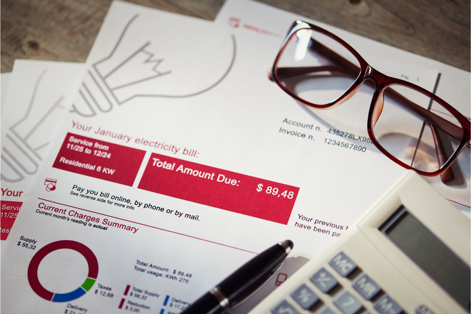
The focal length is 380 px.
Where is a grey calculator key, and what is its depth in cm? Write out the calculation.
Location: (305, 297)
Opposite edges: (295, 290), (314, 304)
Span in the image = √((314 - 295)² + (304 - 290)²) = 24 px
True span ≈ 1.0 cm
Depth = focal length · true span / span in the image = 380 · 1.0 / 24 = 15.8 cm
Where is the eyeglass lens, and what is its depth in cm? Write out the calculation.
Location: (416, 128)
Opposite edges: (378, 99), (451, 156)
Span in the image = √((451 - 378)² + (156 - 99)²) = 93 px
True span ≈ 5.5 cm
Depth = focal length · true span / span in the image = 380 · 5.5 / 93 = 22.5 cm
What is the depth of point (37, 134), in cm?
24.0
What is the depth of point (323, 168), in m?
0.224
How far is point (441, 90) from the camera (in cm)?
23.7
